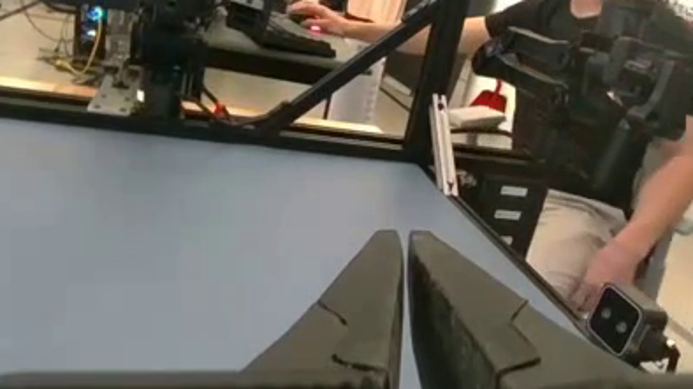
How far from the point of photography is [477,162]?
0.861 metres

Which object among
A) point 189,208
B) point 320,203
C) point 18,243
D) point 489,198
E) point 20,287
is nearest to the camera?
point 20,287

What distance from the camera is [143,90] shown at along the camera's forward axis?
71.6cm

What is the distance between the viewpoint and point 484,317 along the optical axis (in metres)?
0.071

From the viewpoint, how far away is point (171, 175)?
61.2cm

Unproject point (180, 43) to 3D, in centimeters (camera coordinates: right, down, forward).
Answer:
(-20.0, -18.3, 67.6)

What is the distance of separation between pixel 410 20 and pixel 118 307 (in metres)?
0.533

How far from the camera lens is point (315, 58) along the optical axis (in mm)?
1137

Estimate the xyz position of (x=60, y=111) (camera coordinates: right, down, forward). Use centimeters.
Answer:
(-34.4, -10.0, 68.1)

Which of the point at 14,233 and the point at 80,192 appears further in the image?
the point at 80,192

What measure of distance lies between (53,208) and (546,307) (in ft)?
1.450

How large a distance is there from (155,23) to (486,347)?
26.58 inches

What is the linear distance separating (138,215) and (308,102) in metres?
0.308

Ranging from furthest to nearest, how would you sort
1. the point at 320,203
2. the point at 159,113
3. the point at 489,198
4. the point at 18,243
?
the point at 489,198 > the point at 159,113 > the point at 320,203 > the point at 18,243

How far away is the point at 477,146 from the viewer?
2.964 feet

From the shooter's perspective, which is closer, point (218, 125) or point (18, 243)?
point (18, 243)

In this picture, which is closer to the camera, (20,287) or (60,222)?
(20,287)

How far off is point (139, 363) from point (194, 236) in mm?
166

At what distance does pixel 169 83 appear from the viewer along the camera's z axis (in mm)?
709

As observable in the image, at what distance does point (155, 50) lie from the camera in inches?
26.57

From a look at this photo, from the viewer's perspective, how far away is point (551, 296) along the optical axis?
21.26 inches

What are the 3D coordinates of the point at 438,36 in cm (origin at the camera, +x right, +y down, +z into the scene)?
(12.7, -21.8, 76.8)

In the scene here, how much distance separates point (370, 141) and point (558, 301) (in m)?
0.386
